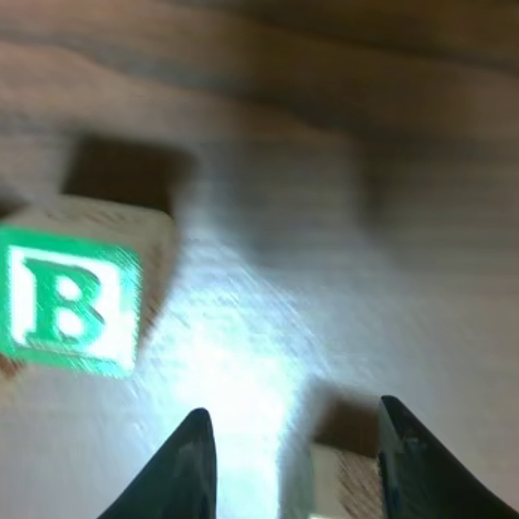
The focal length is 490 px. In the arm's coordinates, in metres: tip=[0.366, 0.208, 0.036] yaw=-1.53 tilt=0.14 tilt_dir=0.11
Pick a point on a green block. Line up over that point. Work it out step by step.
Green block: at (79, 251)
Where the gripper would land: (283, 346)
Gap right in the image ≈ -0.040 m
Gap up in the image ≈ 0.036 m
Image right, in the arm's axes = (cos(yaw), sin(yaw)) = (cos(-1.53), sin(-1.53)) = (0.041, -0.999)
Image up, in the arm's axes = (-sin(yaw), cos(yaw)) = (0.999, 0.041)
Move = gap right × image right + gap up × image up = -0.040 × (0.041, -0.999) + 0.036 × (0.999, 0.041) = (0.034, 0.041) m
Target = tip + move = (0.366, 0.208) + (0.034, 0.041) = (0.400, 0.249) m
Distance to move = √(0.034² + 0.041²) = 0.053 m
Lined up before the move (within 0.02 m)? 0.053 ≥ 0.02, so no
